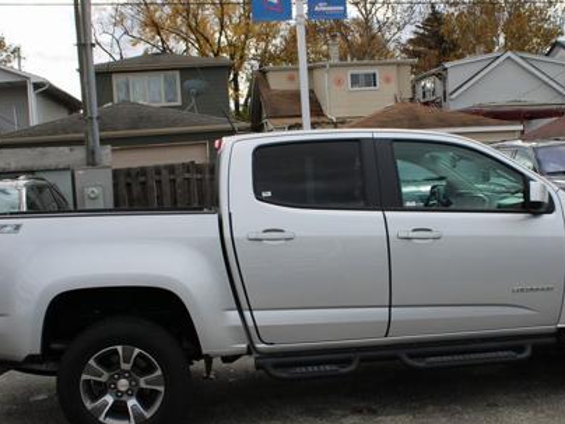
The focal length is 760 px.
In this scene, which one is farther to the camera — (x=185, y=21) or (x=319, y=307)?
(x=185, y=21)

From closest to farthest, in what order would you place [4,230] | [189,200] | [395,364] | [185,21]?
[4,230]
[395,364]
[189,200]
[185,21]

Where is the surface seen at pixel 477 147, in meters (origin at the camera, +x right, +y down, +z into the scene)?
(1.34, -0.44, 5.17)

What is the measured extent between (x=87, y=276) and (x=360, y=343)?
1755mm

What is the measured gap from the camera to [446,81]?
37726 mm

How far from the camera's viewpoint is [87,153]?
13681mm

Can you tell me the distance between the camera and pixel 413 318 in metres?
4.86

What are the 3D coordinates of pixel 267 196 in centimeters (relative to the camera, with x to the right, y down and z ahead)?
(-9, -10, 487)

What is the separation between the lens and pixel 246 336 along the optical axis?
477 cm

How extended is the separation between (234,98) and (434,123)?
1187 inches

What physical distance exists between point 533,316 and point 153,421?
259cm

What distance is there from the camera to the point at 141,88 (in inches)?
1277

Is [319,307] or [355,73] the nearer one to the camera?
[319,307]

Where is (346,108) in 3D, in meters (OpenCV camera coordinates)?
(2.90, -4.69, 34.46)

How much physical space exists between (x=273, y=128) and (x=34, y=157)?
720 inches

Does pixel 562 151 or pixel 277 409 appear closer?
pixel 277 409

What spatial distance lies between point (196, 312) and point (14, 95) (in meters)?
34.2

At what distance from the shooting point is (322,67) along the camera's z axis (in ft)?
114

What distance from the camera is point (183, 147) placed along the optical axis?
25616 mm

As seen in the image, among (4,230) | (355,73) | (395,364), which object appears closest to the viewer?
(4,230)

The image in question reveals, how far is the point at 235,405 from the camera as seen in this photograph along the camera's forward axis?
5.52 meters

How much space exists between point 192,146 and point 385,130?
2088 cm

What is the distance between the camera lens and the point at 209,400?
5.65m
